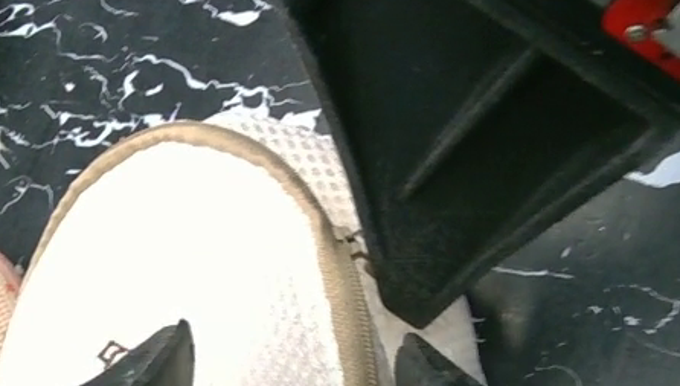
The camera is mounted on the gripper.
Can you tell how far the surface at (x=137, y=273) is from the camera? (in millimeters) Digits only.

183

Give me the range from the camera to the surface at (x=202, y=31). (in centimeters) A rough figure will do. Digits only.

38

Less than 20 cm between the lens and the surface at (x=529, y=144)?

Yes

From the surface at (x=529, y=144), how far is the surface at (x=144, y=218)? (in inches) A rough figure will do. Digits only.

4

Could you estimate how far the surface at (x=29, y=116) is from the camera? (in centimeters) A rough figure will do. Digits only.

41

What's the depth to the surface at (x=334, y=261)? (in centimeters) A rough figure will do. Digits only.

15

